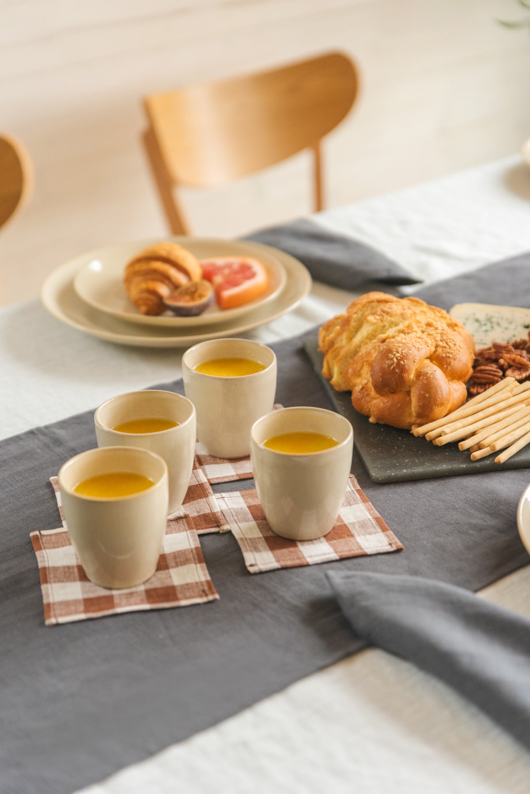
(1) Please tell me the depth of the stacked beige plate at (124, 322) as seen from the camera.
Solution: That's 115.4 centimetres.
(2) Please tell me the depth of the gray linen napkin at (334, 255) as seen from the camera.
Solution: That's 126.0 centimetres.
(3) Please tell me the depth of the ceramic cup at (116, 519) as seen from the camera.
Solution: That's 77.9 centimetres.
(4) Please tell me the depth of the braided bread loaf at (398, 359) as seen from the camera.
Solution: That's 94.8 centimetres.
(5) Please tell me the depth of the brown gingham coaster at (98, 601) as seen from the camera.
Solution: That's 80.6 centimetres.
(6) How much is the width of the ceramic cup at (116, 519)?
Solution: Probably around 7.0 centimetres.
